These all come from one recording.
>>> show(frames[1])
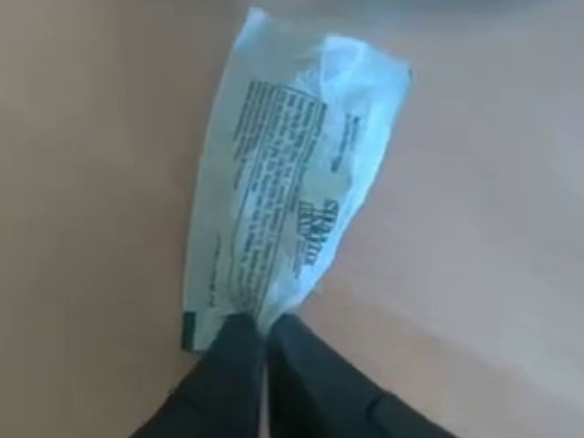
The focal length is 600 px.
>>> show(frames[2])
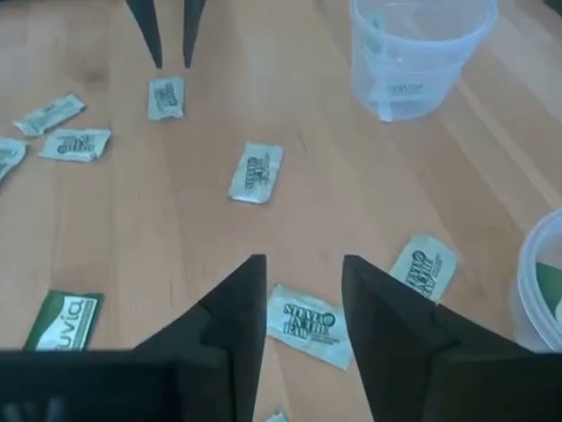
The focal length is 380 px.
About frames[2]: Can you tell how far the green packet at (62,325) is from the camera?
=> 24.1 centimetres
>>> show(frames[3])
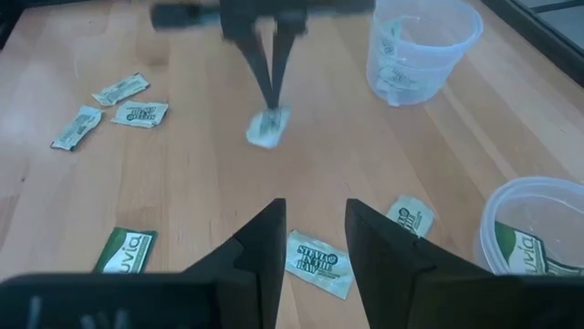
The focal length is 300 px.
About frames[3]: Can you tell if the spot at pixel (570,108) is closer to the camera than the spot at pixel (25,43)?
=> yes
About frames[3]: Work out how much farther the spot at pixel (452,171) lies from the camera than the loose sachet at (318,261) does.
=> 4.5 centimetres
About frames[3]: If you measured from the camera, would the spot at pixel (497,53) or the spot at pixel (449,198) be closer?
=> the spot at pixel (449,198)
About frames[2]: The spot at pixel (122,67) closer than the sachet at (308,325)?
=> no
